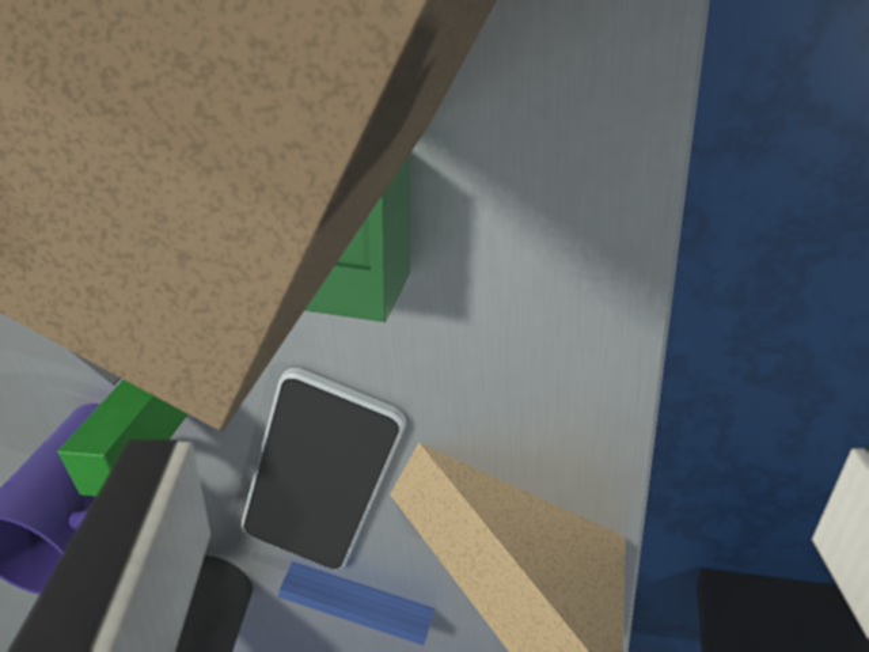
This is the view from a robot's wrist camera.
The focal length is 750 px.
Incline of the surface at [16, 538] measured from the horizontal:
90 deg
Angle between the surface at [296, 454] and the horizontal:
0 deg
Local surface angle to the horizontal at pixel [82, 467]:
0 deg
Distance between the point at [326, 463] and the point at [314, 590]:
11.3 centimetres
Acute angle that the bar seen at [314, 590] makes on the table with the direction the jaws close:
10 deg
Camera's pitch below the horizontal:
54 deg
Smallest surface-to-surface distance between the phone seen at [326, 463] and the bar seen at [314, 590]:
1.5 centimetres
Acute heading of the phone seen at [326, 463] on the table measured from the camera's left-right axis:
71 deg
